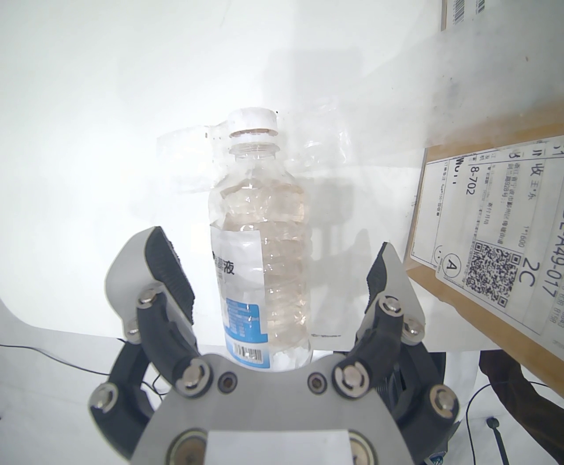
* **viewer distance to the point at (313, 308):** 194 millimetres
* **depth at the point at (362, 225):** 173 millimetres
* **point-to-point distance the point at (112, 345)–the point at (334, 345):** 1151 millimetres
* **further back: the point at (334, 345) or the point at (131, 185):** the point at (334, 345)
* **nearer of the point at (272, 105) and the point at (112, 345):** the point at (272, 105)
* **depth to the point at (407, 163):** 161 millimetres
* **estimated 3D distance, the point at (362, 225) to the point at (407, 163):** 59 millimetres
